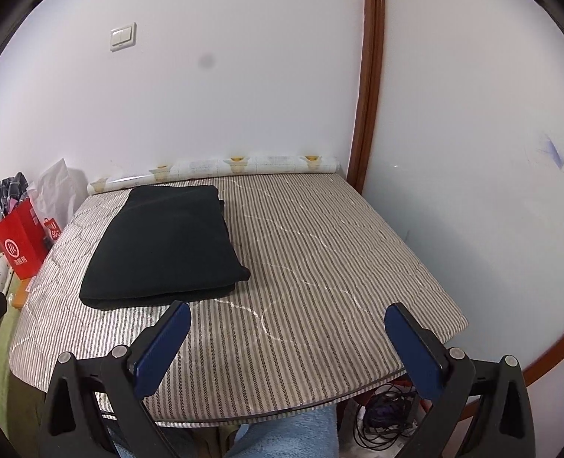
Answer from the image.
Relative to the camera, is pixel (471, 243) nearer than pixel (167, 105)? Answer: yes
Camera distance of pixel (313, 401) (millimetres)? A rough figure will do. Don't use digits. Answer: two hundred eighteen millimetres
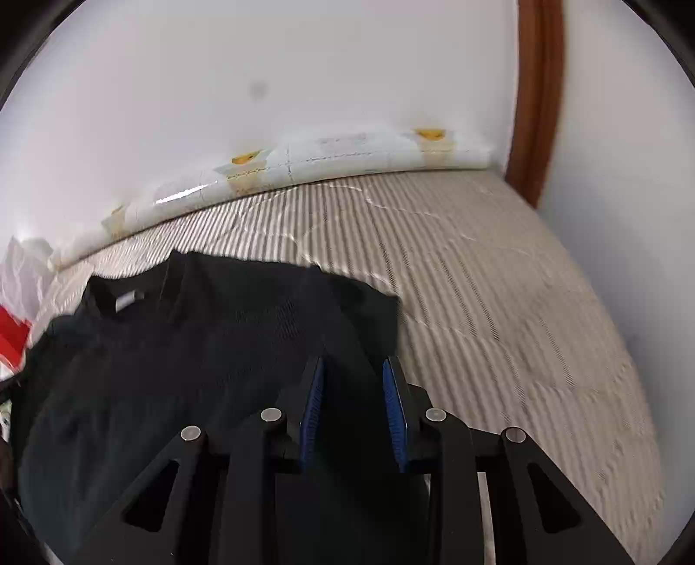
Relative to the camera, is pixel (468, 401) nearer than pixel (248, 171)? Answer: yes
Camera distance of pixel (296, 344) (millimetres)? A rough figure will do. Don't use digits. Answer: one hundred fifty-nine millimetres
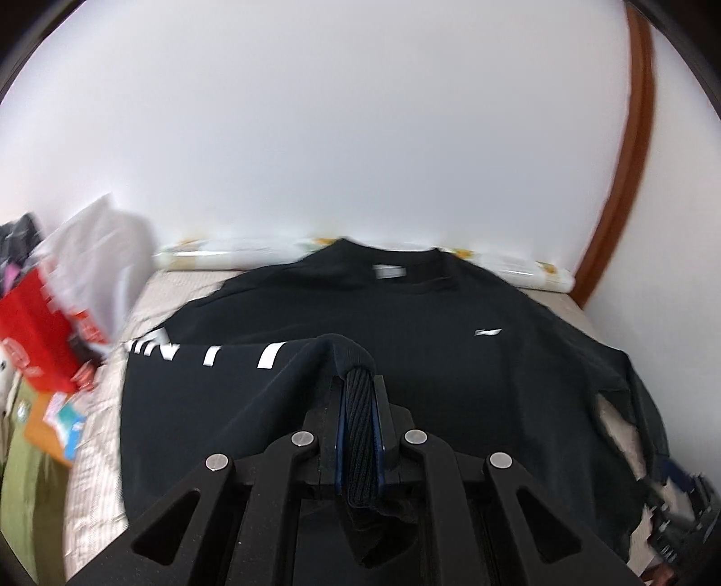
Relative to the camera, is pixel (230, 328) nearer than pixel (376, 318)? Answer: yes
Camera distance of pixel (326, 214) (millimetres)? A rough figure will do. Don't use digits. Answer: four hundred fourteen millimetres
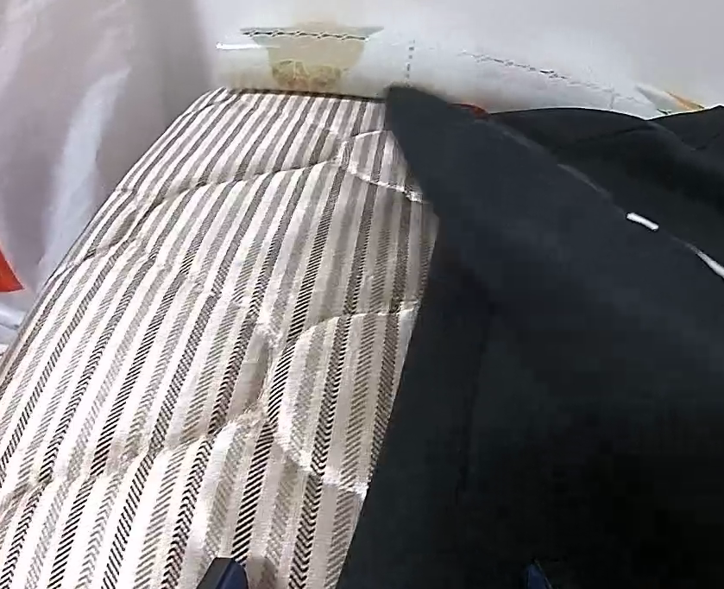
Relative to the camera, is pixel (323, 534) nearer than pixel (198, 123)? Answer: yes
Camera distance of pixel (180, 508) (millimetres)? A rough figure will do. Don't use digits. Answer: one hundred twenty-one millimetres
